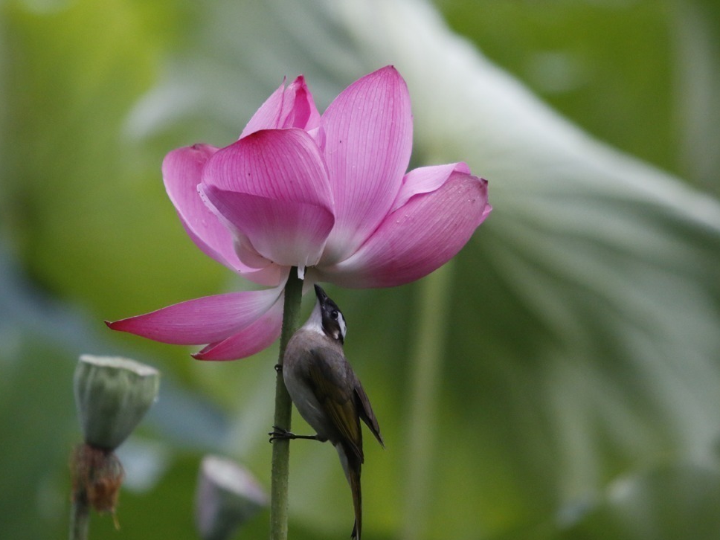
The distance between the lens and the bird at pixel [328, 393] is 78.7 centimetres.
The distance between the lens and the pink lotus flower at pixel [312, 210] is 82.3 centimetres.
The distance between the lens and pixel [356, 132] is 84.3 centimetres.
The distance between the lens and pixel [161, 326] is 83.4 centimetres.
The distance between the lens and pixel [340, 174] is 84.1 centimetres.
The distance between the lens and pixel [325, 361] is 78.2 centimetres.
